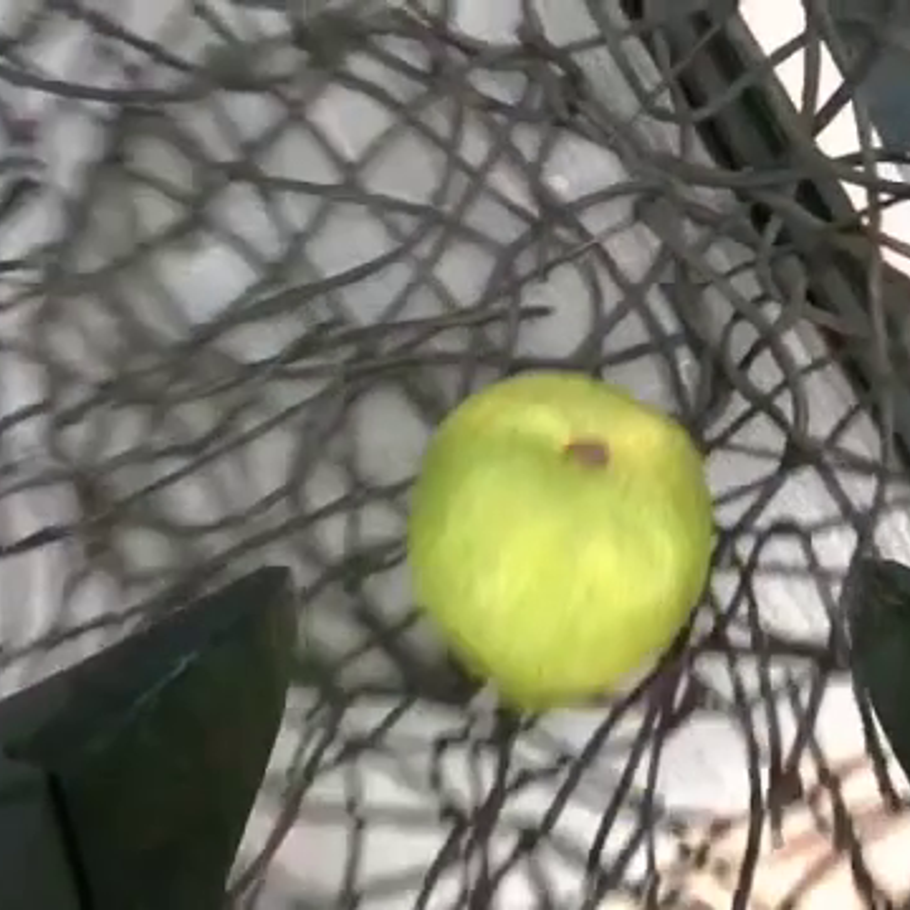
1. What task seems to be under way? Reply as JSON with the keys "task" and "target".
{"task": "reaching to grasp or having just released an object", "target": "yellow-green fruit-like object"}
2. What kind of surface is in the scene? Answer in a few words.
Dark, tangled netting or mesh
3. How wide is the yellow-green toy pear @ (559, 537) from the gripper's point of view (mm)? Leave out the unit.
76
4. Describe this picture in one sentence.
A round yellow-green fruit, or a toy one, with a brownish stem spot sits among dark crisscrossing strands, with dark gripper fingers on either side.
